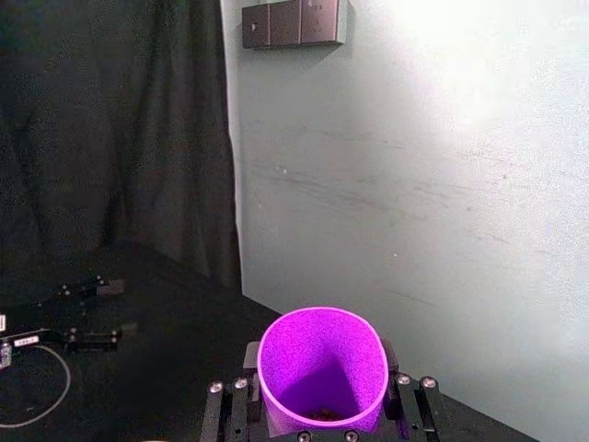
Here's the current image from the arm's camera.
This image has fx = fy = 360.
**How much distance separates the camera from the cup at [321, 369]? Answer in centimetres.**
The cup at [321, 369] has a depth from the camera of 17 cm.

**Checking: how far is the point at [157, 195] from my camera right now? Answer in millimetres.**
The point at [157, 195] sits 954 mm from the camera.

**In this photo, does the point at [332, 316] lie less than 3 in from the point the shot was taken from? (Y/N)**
N.

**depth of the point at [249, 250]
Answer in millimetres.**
From where the picture was taken, the point at [249, 250] is about 1098 mm away.

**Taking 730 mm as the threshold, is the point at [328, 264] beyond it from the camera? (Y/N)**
Y.

